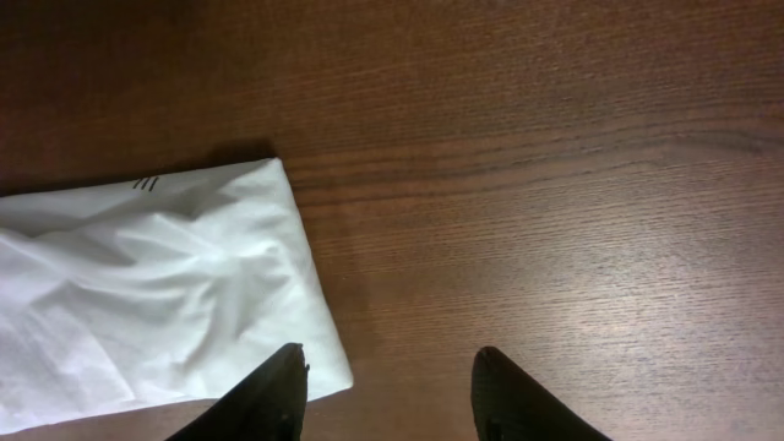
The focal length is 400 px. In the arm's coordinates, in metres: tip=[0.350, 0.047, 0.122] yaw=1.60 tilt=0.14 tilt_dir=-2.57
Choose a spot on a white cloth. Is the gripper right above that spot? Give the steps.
White cloth: pixel (159, 279)
Spot straight below the gripper: (407, 211)
Offset right in the picture ~ -0.149 m
Offset up in the picture ~ -0.046 m
Picture right, in the arm's axes = (cos(yaw), sin(yaw)) = (cos(1.60), sin(1.60)) = (-0.029, 1.000)
Picture up, in the arm's axes = (-sin(yaw), cos(yaw)) = (-1.000, -0.029)
Move = offset right * picture right + offset up * picture up = -0.149 * (-0.029, 1.000) + (-0.046) * (-1.000, -0.029) = (0.050, -0.148) m
Target = tip + move = (0.350, 0.047) + (0.050, -0.148) = (0.400, -0.101) m
Distance to move = sqrt(0.050**2 + (-0.148)**2) = 0.156 m
Lined up (within 0.02 m)? 0.156 >= 0.02, so no
